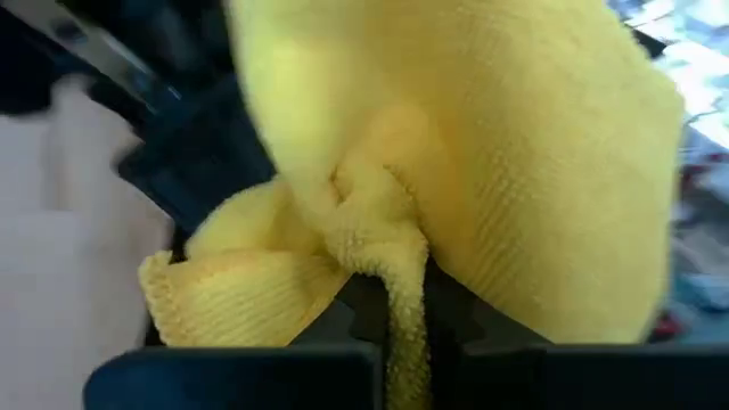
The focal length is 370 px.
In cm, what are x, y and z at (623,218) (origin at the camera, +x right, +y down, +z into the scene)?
(6.5, 0.3, 9.1)

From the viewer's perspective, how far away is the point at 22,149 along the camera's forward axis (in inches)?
10.81

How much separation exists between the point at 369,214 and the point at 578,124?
0.054m

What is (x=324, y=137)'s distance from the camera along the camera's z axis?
10.9 centimetres

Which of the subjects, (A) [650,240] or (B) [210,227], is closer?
(A) [650,240]

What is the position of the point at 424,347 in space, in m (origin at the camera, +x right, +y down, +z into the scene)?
(0.013, 0.029, 0.076)

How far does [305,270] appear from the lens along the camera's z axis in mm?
103

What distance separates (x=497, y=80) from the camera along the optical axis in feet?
0.284

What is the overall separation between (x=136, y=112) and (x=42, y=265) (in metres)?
0.172

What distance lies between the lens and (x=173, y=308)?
0.092 meters

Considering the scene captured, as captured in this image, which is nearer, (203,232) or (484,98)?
(484,98)

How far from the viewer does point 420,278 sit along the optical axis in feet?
0.273

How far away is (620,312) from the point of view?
0.093 m

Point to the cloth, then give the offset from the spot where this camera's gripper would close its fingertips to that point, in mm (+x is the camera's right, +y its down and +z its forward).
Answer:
[394, 285], offset (-4, -2, -30)

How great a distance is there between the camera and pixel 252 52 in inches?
4.02

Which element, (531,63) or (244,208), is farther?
(244,208)

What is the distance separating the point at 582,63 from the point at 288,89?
0.075 metres

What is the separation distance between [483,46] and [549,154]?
30 mm
